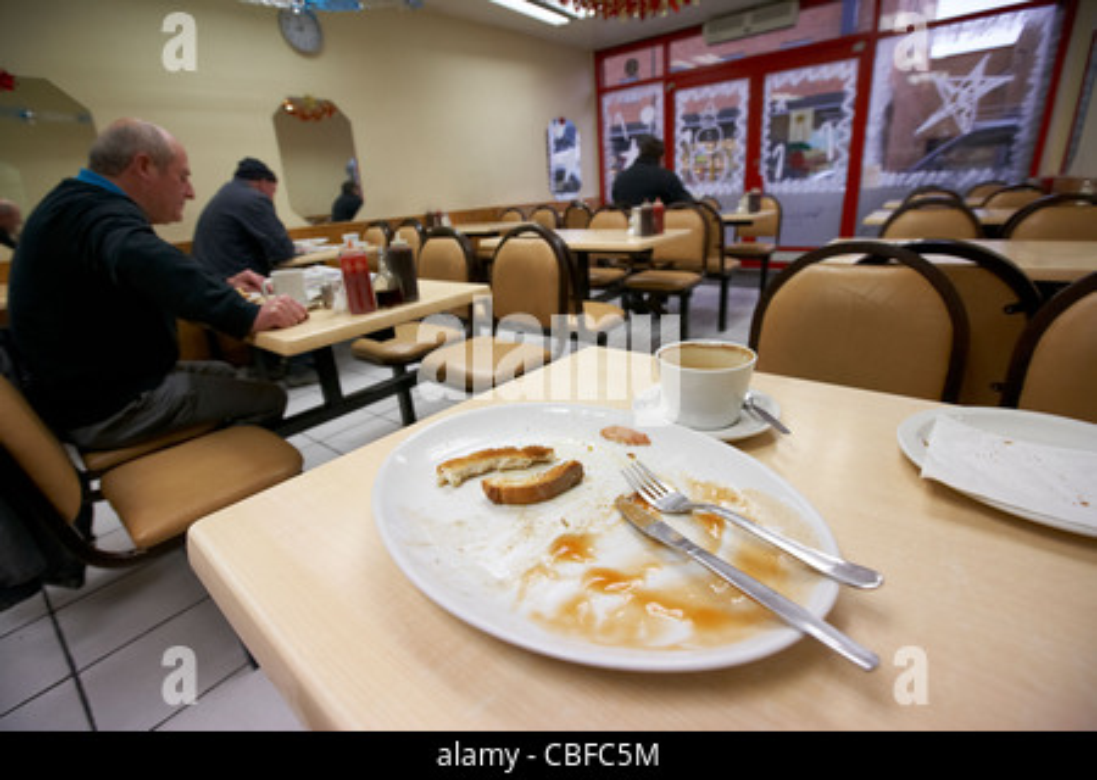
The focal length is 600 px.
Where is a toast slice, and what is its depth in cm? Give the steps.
Location: (493, 461)
Endpoints: (437, 471), (552, 449)
Apparent span = √((552 - 437)² + (471 - 449)²) = 117 px
Actual span ≈ 9.6 cm
Depth = focal length · actual span / apparent span = 600 · 9.6 / 117 = 49.2 cm
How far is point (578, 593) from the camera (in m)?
0.37
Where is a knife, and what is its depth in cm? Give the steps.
Location: (749, 586)
Endpoints: (617, 503), (876, 666)
Apparent span = √((876 - 617)² + (666 - 503)²) = 306 px
Actual span ≈ 17.0 cm
Depth = focal length · actual span / apparent span = 600 · 17.0 / 306 = 33.3 cm
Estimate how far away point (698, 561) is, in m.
0.39
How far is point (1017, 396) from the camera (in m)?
0.71
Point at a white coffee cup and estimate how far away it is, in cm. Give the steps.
Location: (705, 381)
Endpoints: (661, 393), (752, 369)
Apparent span = √((752 - 661)² + (393 - 369)²) = 94 px
Actual span ≈ 8.6 cm
Depth = focal length · actual span / apparent span = 600 · 8.6 / 94 = 54.9 cm
